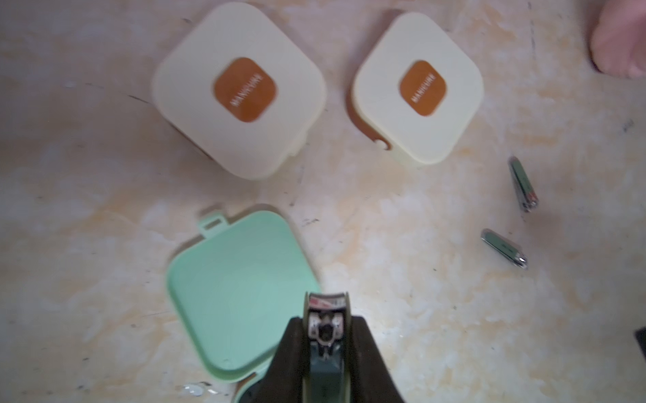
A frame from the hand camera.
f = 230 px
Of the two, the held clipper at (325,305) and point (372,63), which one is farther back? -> Point (372,63).
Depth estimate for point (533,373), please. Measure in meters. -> Around 0.256 m.
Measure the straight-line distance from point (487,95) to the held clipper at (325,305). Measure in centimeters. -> Around 27.3 cm.
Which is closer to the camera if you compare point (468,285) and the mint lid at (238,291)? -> The mint lid at (238,291).
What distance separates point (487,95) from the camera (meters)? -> Around 0.242 m.
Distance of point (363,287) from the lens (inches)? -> Around 8.6 in.
